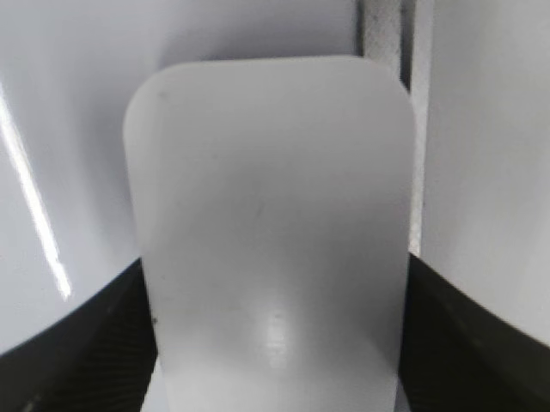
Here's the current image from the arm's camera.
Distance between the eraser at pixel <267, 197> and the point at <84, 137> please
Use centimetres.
7.0 cm
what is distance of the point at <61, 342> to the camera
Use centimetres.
7.6 cm
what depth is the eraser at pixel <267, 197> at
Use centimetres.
9.1 cm
